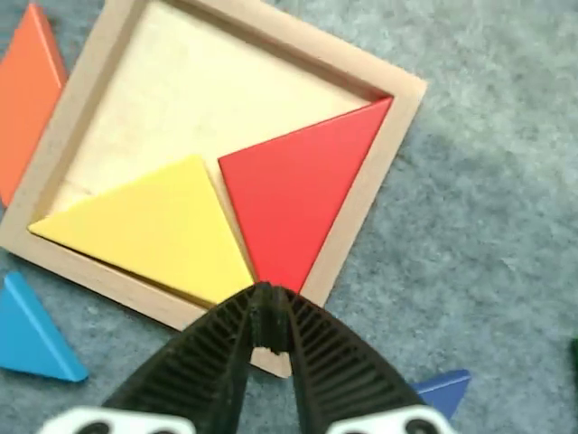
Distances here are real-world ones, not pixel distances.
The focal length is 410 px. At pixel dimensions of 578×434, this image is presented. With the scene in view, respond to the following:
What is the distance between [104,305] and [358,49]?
0.13 metres

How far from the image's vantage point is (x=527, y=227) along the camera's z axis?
0.16m

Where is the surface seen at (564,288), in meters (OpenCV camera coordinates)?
(0.103, 0.028, 0.159)

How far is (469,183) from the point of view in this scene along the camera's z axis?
0.521 feet

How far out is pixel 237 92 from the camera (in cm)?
15.5

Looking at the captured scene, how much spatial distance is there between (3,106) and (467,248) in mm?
180

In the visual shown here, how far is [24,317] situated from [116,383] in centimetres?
4.1

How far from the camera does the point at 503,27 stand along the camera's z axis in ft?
0.52

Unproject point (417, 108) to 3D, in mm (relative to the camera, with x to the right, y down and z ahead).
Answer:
(43, -40, 149)

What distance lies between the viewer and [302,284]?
14.8 cm

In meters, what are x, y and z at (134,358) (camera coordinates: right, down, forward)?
(-0.063, 0.054, 0.156)

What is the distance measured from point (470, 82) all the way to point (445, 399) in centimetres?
11.9

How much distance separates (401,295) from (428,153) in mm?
56

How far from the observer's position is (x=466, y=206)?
0.16m

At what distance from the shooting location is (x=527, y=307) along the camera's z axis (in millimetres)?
159

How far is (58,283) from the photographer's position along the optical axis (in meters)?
0.15

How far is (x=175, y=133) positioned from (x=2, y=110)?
0.06 metres

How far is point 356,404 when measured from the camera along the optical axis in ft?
0.26
